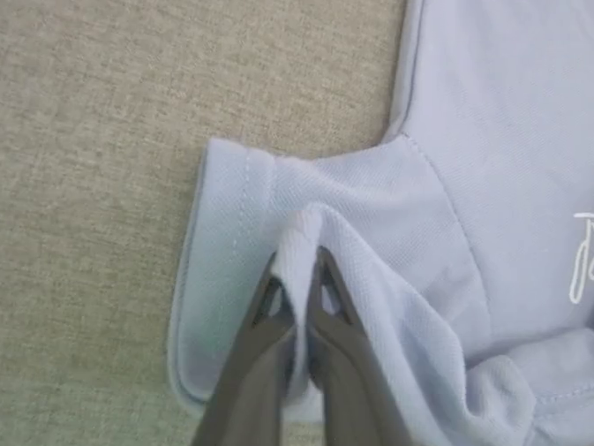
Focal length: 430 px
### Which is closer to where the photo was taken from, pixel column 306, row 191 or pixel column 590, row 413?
Pixel column 306, row 191.

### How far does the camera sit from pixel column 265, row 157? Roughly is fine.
About 13 centimeters.

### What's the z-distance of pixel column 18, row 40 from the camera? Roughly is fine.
About 12 centimeters.

